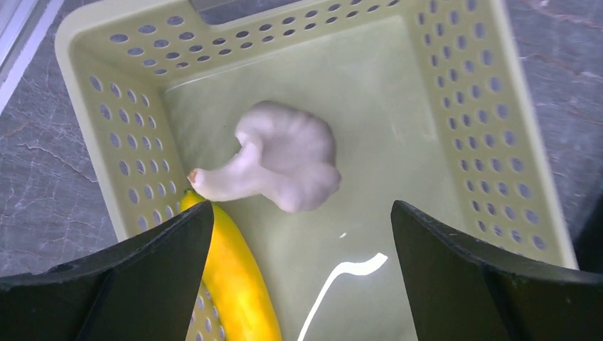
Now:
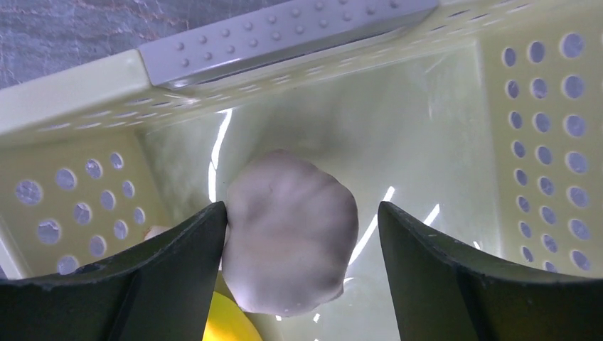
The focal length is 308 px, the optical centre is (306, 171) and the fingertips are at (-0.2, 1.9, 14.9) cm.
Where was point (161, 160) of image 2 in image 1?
[177, 113]
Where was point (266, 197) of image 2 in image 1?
[269, 131]
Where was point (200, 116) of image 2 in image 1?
[207, 76]
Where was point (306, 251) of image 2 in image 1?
[308, 165]
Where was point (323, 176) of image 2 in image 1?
[305, 112]
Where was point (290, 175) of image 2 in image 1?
[283, 113]
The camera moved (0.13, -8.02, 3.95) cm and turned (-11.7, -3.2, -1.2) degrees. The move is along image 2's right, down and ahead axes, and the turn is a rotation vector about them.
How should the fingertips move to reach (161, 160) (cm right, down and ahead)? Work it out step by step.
Match in image 1: (177, 113)
Lens distortion: small
Without the rotation = (177, 113) rotated by (11.7, 3.2, 1.2) degrees = (191, 44)
Shift in y = 44 - 160 = -116 px
Pixels from centre = 44 - 171 = -127 px
Depth = (focal length * move down - pixels from centre * move ahead) / shift = (308 * (-8.02) - (-127) * 3.95) / (-116) = (-2470.16 - (-501.65)) / (-116) = -1968.51 / (-116) = 17.0 cm
Right of the camera = (x - centre x) * depth / focal length = (161 - 306) * 17.0 / 308 = -8.0 cm
Down from the camera = (y - centre y) * depth / focal length = (160 - 171) * 17.0 / 308 = -0.6 cm
From the fingertips = (right, down, depth) - fingertips = (-8.0, -0.6, 17.0) - (-0.2, 1.9, 14.9) = (-7.8, -2.5, 2.1) cm
Would the fingertips close on that exact spot? no
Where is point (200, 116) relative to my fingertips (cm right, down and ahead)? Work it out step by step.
Match in image 1: (207, 76)
Lens distortion: small
Without the rotation = (207, 76) rotated by (11.7, 3.2, 1.2) degrees = (221, 2)
Shift in y = 2 - 116 = -114 px
Pixels from centre = 2 - 171 = -169 px
Depth = (focal length * move down - pixels from centre * move ahead) / shift = (308 * (-8.02) - (-169) * 3.95) / (-114) = (-2470.16 - (-667.55)) / (-114) = -1802.61 / (-114) = 15.8 cm
Right of the camera = (x - centre x) * depth / focal length = (200 - 306) * 15.8 / 308 = -5.4 cm
Down from the camera = (y - centre y) * depth / focal length = (116 - 171) * 15.8 / 308 = -2.8 cm
From the fingertips = (right, down, depth) - fingertips = (-5.4, -2.8, 15.8) - (-0.2, 1.9, 14.9) = (-5.2, -4.7, 0.9) cm
Would the fingertips close on that exact spot? no
